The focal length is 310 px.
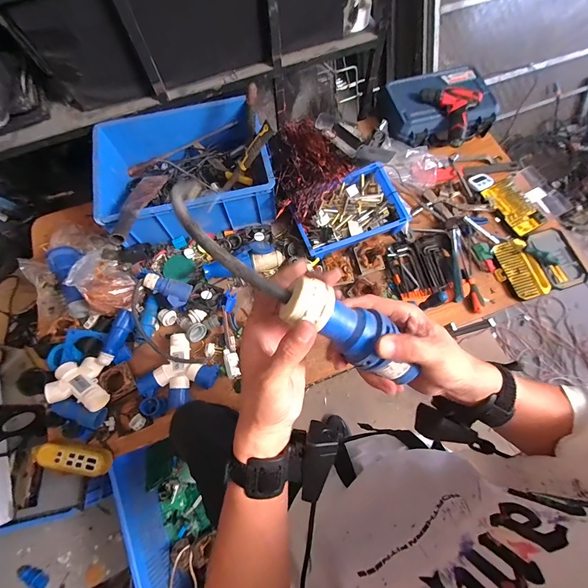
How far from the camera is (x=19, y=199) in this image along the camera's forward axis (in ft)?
5.32

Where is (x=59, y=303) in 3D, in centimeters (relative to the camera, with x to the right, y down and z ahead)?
(-70.8, 2.8, 93.2)

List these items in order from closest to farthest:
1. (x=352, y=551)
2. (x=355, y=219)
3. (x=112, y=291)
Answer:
1. (x=352, y=551)
2. (x=112, y=291)
3. (x=355, y=219)

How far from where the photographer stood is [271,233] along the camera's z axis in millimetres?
970

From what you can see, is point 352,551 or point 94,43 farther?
point 94,43

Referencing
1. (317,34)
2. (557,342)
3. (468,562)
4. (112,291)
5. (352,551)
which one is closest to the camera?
(468,562)

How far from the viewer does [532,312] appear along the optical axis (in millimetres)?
1762

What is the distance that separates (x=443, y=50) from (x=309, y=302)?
80.52 inches

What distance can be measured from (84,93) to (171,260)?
0.55m

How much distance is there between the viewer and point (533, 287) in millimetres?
923

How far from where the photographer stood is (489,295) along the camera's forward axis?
0.93m

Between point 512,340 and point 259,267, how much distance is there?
154.0cm

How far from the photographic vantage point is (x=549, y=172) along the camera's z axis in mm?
2097

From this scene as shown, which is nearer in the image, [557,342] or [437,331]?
[437,331]

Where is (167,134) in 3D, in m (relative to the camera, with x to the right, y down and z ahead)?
(-0.417, -0.524, 1.017)

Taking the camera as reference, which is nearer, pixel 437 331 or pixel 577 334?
pixel 437 331

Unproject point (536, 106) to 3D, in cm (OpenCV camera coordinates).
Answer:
(162.3, -125.4, 206.3)

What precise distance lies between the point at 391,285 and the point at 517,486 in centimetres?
63.4

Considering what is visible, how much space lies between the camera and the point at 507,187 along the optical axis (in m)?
1.02

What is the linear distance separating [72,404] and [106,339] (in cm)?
17.1

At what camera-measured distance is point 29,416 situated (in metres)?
1.03

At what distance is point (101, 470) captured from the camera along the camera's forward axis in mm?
750

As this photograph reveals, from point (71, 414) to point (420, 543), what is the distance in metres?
0.82
